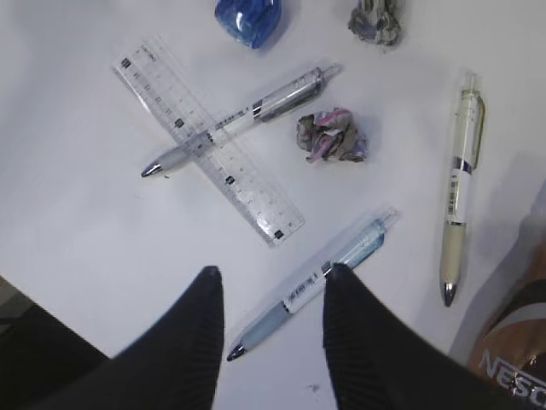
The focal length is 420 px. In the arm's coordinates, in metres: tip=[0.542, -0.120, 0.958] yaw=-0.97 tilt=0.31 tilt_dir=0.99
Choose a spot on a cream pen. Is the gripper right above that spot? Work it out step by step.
Cream pen: at (460, 189)
Going straight down, the gripper lands at: (295, 191)
Gap right in the image ≈ 0.104 m
Gap up in the image ≈ 0.005 m
Image right, in the arm's axes = (cos(yaw), sin(yaw)) = (cos(-0.97), sin(-0.97)) = (0.565, -0.825)
Image up, in the arm's axes = (-sin(yaw), cos(yaw)) = (0.825, 0.565)
Move = gap right * image right + gap up * image up = 0.104 * (0.565, -0.825) + 0.005 * (0.825, 0.565) = (0.063, -0.083) m
New position = tip + move = (0.542, -0.120) + (0.063, -0.083) = (0.605, -0.203) m
Length of the move = sqrt(0.063^2 + (-0.083)^2) = 0.104 m
Lined up (within 0.02 m)? 0.104 >= 0.02, so no
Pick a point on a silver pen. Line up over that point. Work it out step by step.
Silver pen: at (240, 120)
Going straight down, the gripper lands at: (295, 191)
Gap right in the image ≈ -0.037 m
Gap up in the image ≈ 0.049 m
Image right, in the arm's axes = (cos(yaw), sin(yaw)) = (cos(-0.97), sin(-0.97)) = (0.565, -0.825)
Image up, in the arm's axes = (-sin(yaw), cos(yaw)) = (0.825, 0.565)
Move = gap right * image right + gap up * image up = -0.037 * (0.565, -0.825) + 0.049 * (0.825, 0.565) = (0.020, 0.058) m
New position = tip + move = (0.542, -0.120) + (0.020, 0.058) = (0.562, -0.062) m
Length of the move = sqrt(0.020^2 + 0.058^2) = 0.061 m
Lined up before moving (within 0.02 m)? 0.061 >= 0.02, so no
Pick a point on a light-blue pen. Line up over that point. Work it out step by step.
Light-blue pen: at (316, 283)
Going straight down, the gripper lands at: (295, 191)
Gap right in the image ≈ 0.015 m
Gap up in the image ≈ -0.058 m
Image right, in the arm's axes = (cos(yaw), sin(yaw)) = (cos(-0.97), sin(-0.97)) = (0.565, -0.825)
Image up, in the arm's axes = (-sin(yaw), cos(yaw)) = (0.825, 0.565)
Move = gap right * image right + gap up * image up = 0.015 * (0.565, -0.825) + (-0.058) * (0.825, 0.565) = (-0.039, -0.045) m
New position = tip + move = (0.542, -0.120) + (-0.039, -0.045) = (0.503, -0.165) m
Length of the move = sqrt((-0.039)^2 + (-0.045)^2) = 0.060 m
Lined up before moving (within 0.02 m)? 0.060 >= 0.02, so no
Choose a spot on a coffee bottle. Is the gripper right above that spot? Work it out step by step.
Coffee bottle: at (512, 342)
Going straight down, the gripper lands at: (295, 191)
Gap right in the image ≈ 0.122 m
Gap up in the image ≈ -0.075 m
Image right, in the arm's axes = (cos(yaw), sin(yaw)) = (cos(-0.97), sin(-0.97)) = (0.565, -0.825)
Image up, in the arm's axes = (-sin(yaw), cos(yaw)) = (0.825, 0.565)
Move = gap right * image right + gap up * image up = 0.122 * (0.565, -0.825) + (-0.075) * (0.825, 0.565) = (0.007, -0.143) m
New position = tip + move = (0.542, -0.120) + (0.007, -0.143) = (0.549, -0.263) m
Length of the move = sqrt(0.007^2 + (-0.143)^2) = 0.143 m
Lined up (within 0.02 m)? 0.143 >= 0.02, so no
